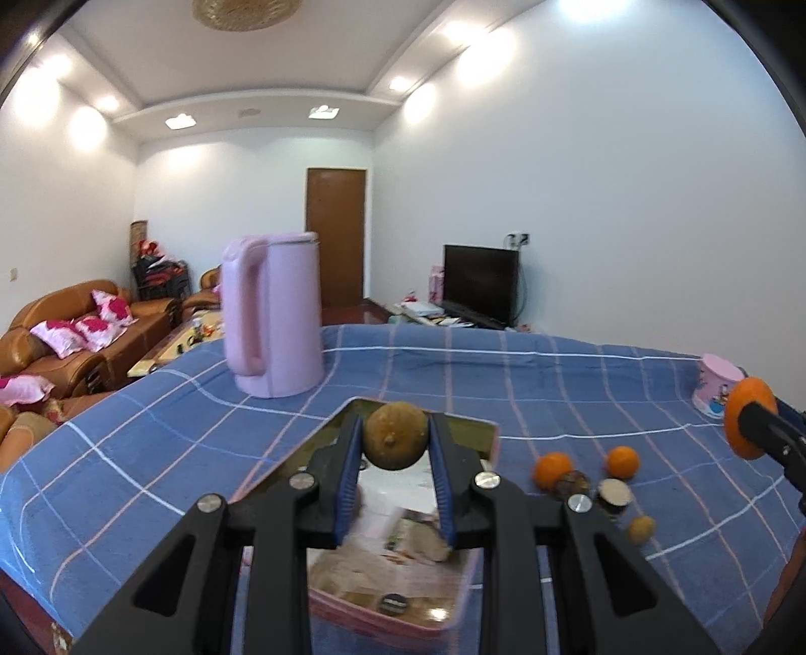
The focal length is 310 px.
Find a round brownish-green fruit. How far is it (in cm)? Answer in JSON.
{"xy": [396, 446], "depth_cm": 10.5}
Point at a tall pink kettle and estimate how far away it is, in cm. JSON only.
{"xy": [275, 313], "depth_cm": 36.2}
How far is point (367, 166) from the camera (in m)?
4.029
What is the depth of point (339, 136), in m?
3.720
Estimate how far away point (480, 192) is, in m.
1.956
